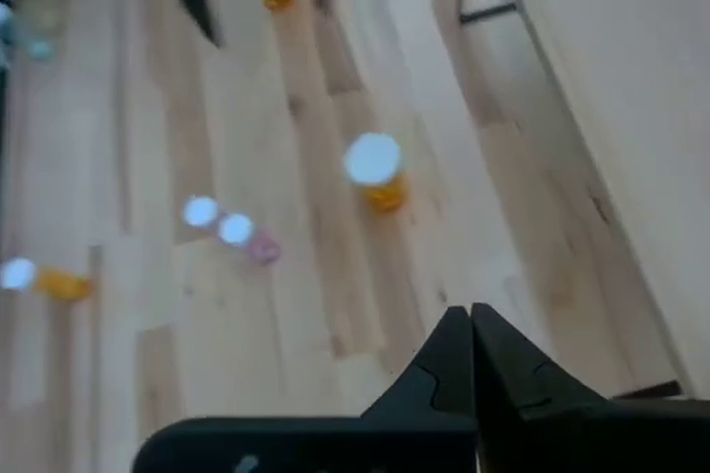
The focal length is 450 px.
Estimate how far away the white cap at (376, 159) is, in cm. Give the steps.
True span ≈ 4.5 cm
Edges: (345, 159), (400, 159)
Apparent span = 400 - 345 = 55 px
Depth = focal length · true span / apparent span = 450 · 4.5 / 55 = 36.8 cm
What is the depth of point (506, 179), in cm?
40.8
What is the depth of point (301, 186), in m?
0.432
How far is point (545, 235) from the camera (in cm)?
38.6
